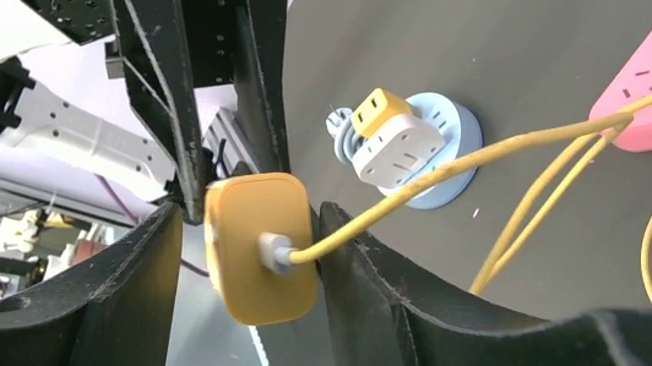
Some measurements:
If the yellow plug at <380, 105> were pushed to the pink socket block at <634, 83>, would it move closer to the viewer or farther from the viewer?
[A] closer [B] farther
Answer: A
what side of the yellow plug is the gripper on, horizontally speaking, in this image?
[A] left [B] right
Answer: A
Pick the yellow plug as your reference: is the pink socket block at <634, 83> to the left or to the right in the frame?
[A] right [B] left
Answer: A
